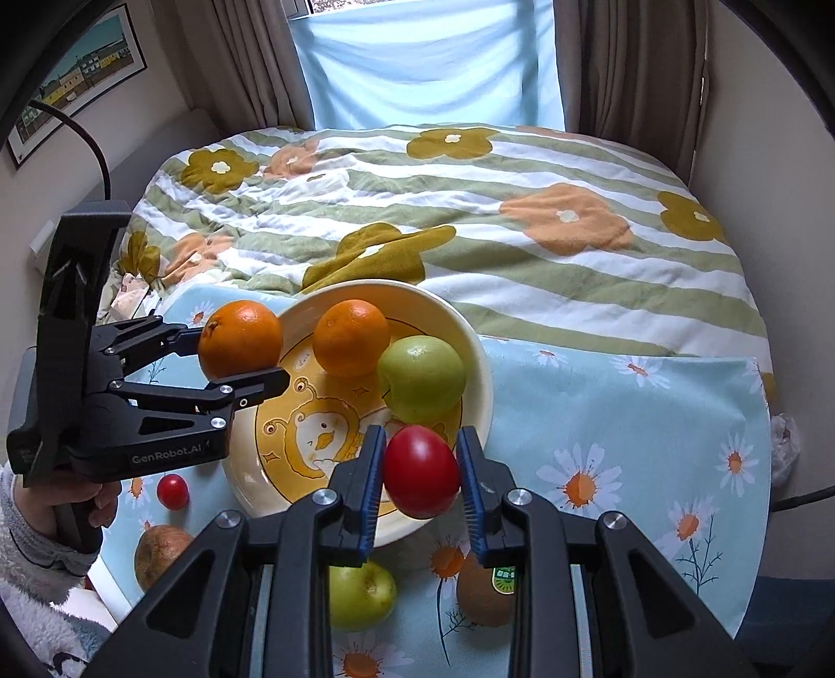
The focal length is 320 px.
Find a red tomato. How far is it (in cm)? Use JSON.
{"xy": [421, 481], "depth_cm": 9.6}
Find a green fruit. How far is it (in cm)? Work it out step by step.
Position in the image: (421, 375)
Endpoints: (413, 336), (432, 422)
Apparent size = √((432 - 413)² + (422 - 336)²) = 88 px
Physical size ≈ 5.3 cm
Depth = focal length × physical size / apparent size = 320 × 5.3 / 88 = 19.3 cm
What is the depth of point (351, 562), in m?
0.063
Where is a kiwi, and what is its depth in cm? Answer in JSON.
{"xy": [479, 587], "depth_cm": 13.4}
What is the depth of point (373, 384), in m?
0.237
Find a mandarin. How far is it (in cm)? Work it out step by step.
Position in the image: (352, 335)
Endpoints: (331, 374), (369, 303)
Apparent size = √((369 - 331)² + (374 - 303)²) = 81 px
Physical size ≈ 5.6 cm
Depth = focal length × physical size / apparent size = 320 × 5.6 / 81 = 22.1 cm
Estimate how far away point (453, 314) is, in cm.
22.2
